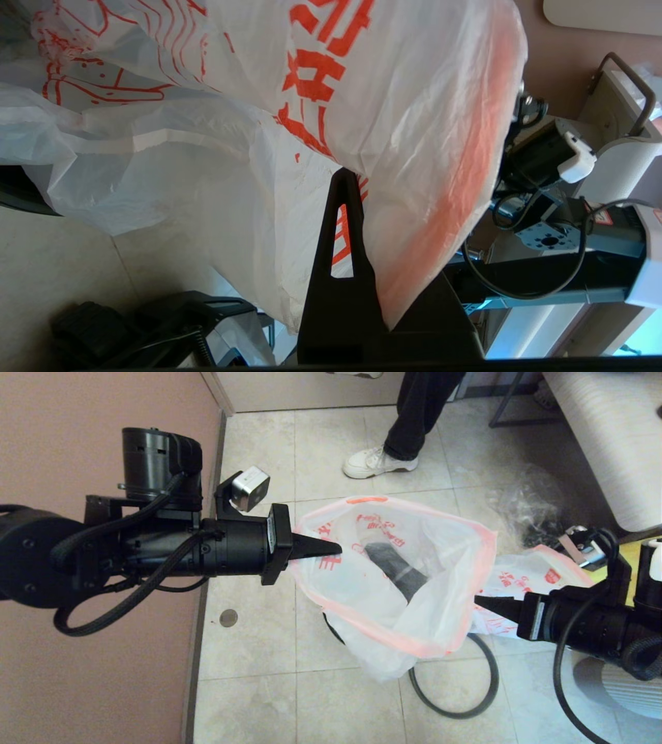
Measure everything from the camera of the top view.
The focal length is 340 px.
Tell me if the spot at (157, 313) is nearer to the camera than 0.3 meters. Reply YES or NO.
NO
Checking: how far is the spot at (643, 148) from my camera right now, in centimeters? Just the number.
48.9
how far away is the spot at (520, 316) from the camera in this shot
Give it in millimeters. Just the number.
725
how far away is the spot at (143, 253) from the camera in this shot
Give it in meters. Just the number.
0.710
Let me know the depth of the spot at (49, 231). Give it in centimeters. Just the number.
52.7
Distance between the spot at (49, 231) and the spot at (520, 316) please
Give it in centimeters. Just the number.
89.9
